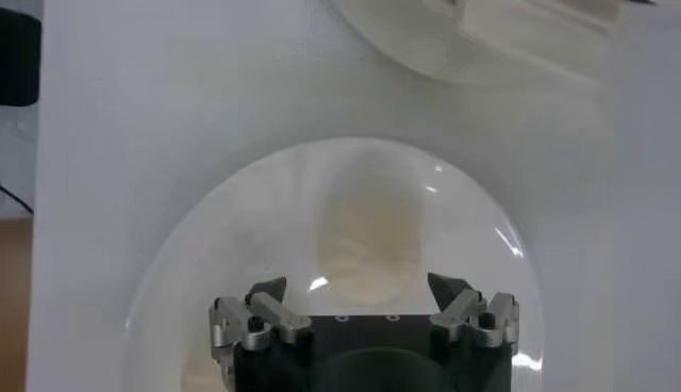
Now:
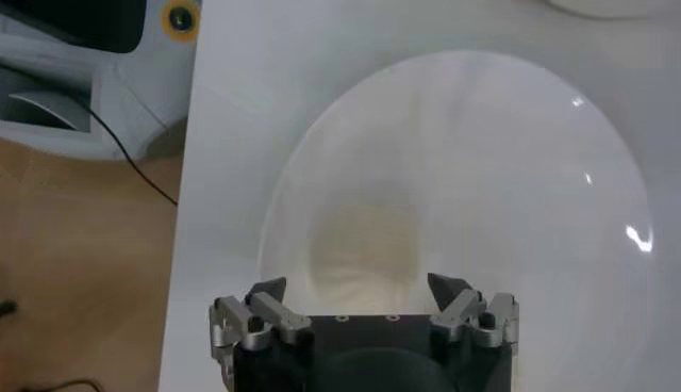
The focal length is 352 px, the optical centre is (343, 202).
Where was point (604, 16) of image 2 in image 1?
[477, 83]
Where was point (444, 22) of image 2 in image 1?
[315, 103]
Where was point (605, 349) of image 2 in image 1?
out of view
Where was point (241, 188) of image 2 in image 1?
[103, 302]
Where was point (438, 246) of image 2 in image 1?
hidden
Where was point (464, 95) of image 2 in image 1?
[338, 180]
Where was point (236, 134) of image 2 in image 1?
[93, 245]
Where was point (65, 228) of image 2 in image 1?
out of view
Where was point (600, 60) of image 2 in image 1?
[478, 124]
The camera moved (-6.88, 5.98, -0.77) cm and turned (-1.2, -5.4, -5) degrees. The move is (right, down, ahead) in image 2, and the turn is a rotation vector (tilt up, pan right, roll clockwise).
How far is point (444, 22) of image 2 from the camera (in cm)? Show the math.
In image 1: (315, 103)
Lens distortion: small
With the camera's turn undone = (315, 103) rotated by (1.2, 5.4, 5) degrees = (357, 95)
Parallax in x = 357 - 444 = -87 px
Pixels from centre = 357 - 343 = 14 px
Depth = (focal length * move right - pixels from centre * move ahead) / parallax = (352 * (-6.88) - 14 * (-0.77)) / (-87) = (-2421.76 - (-10.78)) / (-87) = -2410.98 / (-87) = 27.7 cm
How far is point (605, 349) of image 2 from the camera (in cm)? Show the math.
In image 1: out of view, so can't triangulate
Depth by eye: about 29.2 cm
